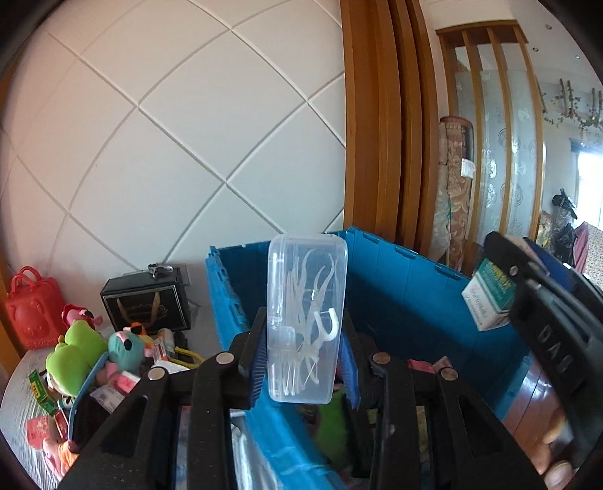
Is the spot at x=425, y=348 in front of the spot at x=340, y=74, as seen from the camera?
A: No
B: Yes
B
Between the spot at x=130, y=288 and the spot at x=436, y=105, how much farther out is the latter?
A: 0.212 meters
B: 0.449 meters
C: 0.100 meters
A
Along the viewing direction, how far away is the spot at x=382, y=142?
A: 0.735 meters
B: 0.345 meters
A
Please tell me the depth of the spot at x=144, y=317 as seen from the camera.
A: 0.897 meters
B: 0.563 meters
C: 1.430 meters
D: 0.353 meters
B
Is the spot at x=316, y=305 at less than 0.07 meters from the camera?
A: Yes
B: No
B
